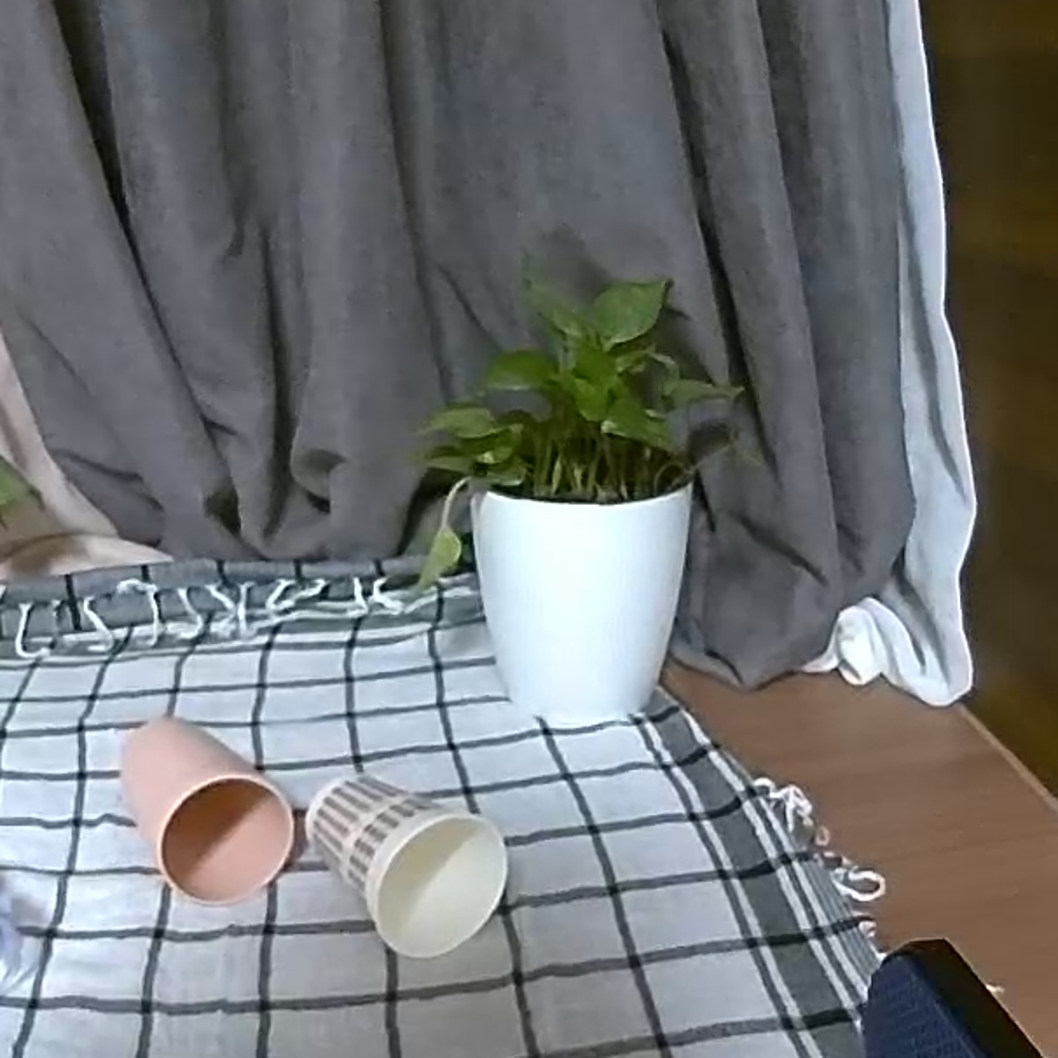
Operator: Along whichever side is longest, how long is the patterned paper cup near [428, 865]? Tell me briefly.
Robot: 99 mm or so.
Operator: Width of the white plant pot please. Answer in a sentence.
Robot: That'd be about 123 mm.
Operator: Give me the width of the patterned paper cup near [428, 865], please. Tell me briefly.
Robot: Roughly 63 mm.
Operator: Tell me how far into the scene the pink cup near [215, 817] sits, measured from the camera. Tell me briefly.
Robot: Around 571 mm.
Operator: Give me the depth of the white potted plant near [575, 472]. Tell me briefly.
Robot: Somewhere near 669 mm.
